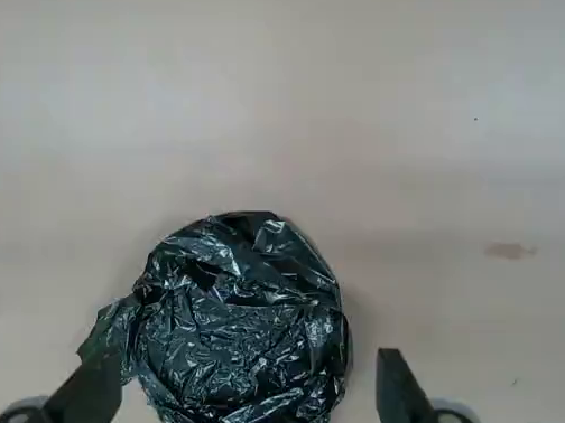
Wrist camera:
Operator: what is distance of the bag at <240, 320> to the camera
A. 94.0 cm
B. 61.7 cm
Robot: B
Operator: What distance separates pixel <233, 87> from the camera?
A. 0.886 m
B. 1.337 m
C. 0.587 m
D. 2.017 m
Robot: C
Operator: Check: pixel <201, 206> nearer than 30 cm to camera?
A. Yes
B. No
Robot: B
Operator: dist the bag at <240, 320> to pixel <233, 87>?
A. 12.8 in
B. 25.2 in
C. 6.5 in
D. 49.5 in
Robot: A
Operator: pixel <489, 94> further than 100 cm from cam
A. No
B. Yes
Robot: A
